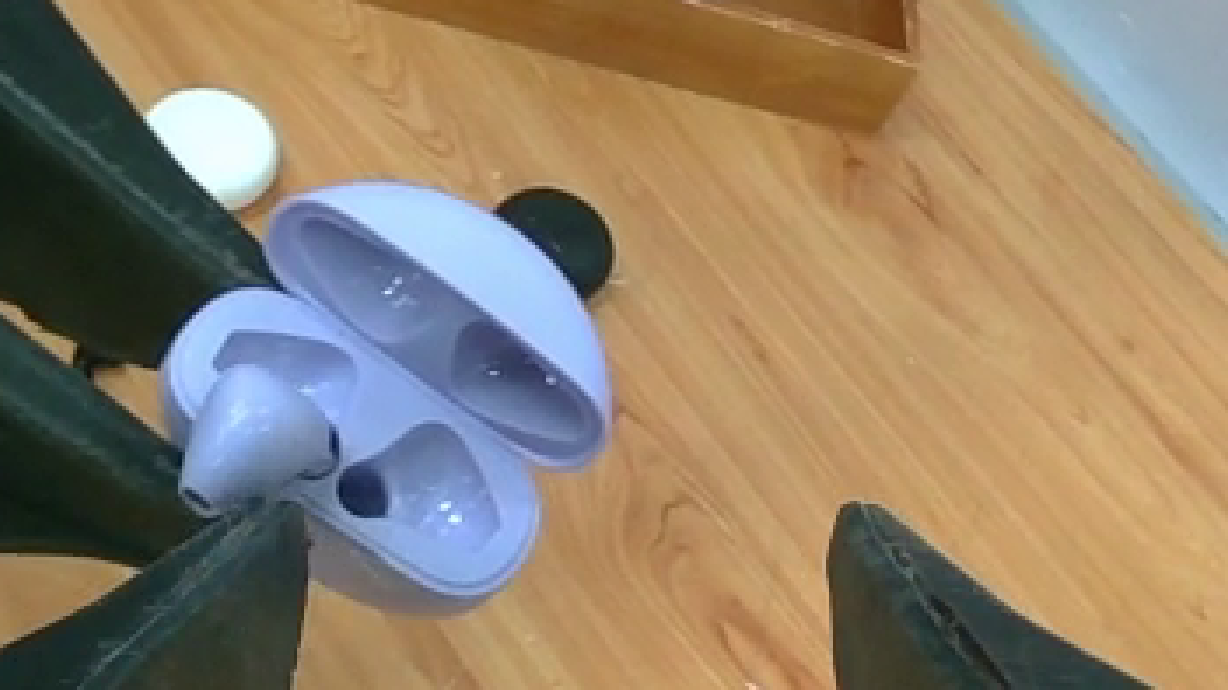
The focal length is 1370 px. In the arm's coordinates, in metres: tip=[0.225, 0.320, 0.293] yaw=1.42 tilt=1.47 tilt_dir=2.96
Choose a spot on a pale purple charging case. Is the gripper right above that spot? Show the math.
Pale purple charging case: pixel (435, 334)
Spot straight below the gripper: (527, 594)
Gap right in the picture ≈ -0.016 m
Gap up in the picture ≈ 0.025 m
Picture right, in the arm's axes = (cos(yaw), sin(yaw)) = (cos(1.42), sin(1.42)) = (0.150, 0.989)
Picture up, in the arm's axes = (-sin(yaw), cos(yaw)) = (-0.989, 0.150)
Move = gap right × picture right + gap up × picture up = -0.016 × (0.150, 0.989) + 0.025 × (-0.989, 0.150) = (-0.027, -0.012) m
Goal = tip + move = (0.225, 0.320) + (-0.027, -0.012) = (0.198, 0.308) m
Length of the move = √((-0.027)² + (-0.012)²) = 0.030 m
Lined up (within 0.02 m)? 0.030 ≥ 0.02, so no
